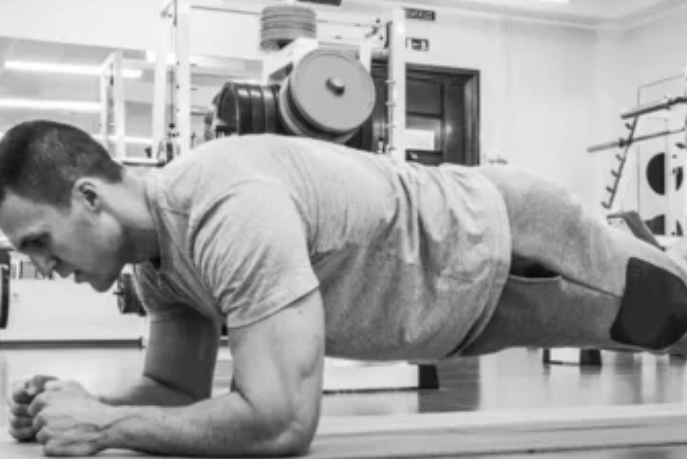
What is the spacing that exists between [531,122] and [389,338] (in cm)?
774

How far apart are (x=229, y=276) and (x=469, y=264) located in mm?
423

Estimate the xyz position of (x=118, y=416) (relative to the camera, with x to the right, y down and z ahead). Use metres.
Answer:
(-0.33, 0.27, 1.54)

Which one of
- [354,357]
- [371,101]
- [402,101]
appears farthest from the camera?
[402,101]

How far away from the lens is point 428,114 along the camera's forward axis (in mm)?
9155

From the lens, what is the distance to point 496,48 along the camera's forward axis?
30.0 ft

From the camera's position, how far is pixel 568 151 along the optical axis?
9296mm

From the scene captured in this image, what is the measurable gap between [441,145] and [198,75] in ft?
7.27

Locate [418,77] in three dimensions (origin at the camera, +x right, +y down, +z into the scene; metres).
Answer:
(0.65, -1.30, 9.08)

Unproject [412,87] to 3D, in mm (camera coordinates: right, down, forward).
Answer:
(598, -1220, 9101)

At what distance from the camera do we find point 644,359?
5.38 meters

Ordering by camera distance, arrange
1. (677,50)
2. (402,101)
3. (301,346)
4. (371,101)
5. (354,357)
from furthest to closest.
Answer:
(677,50)
(402,101)
(371,101)
(354,357)
(301,346)

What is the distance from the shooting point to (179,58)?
4.92m

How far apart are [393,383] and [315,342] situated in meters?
2.03

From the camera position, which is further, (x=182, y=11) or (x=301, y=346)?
(x=182, y=11)

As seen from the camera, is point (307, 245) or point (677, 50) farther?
point (677, 50)

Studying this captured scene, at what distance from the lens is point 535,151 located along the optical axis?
9148 mm

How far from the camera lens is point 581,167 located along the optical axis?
9287mm

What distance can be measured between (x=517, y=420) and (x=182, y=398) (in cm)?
77

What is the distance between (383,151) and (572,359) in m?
1.37

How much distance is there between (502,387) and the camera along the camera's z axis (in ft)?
11.4

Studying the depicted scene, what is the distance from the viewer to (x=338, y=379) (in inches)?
133

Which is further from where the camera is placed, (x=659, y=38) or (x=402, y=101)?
(x=659, y=38)
